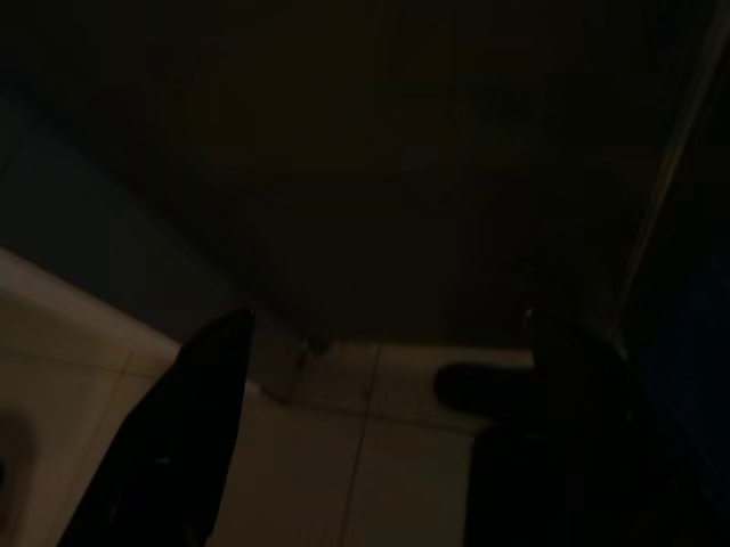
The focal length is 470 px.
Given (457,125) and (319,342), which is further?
(319,342)

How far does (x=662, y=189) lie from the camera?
0.346 metres

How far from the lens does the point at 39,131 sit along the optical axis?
1.215ft

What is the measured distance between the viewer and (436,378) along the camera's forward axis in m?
0.715

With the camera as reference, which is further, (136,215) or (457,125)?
(136,215)

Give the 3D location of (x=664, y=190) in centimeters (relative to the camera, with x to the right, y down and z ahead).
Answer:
(22.3, -5.9, 34.7)

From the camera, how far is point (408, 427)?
689mm

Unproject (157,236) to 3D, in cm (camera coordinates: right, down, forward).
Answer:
(-22.2, -3.5, 49.0)

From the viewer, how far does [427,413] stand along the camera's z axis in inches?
27.25

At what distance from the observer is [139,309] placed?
484mm

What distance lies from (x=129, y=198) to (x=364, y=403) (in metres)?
0.456

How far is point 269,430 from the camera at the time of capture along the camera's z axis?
2.485 feet

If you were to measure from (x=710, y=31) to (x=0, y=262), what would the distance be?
0.507 meters

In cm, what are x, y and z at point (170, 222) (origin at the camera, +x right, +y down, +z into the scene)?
(-20.9, -4.9, 49.2)

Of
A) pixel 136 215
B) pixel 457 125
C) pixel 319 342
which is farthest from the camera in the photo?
pixel 319 342

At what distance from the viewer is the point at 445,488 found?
0.630m

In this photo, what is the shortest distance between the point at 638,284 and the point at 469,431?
0.309 m

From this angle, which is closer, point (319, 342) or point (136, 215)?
point (136, 215)

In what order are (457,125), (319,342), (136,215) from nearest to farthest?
(457,125), (136,215), (319,342)

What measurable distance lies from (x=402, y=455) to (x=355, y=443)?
7.6 cm

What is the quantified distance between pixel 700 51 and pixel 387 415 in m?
0.594

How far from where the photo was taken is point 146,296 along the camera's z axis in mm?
489

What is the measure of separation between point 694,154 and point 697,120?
0.106ft
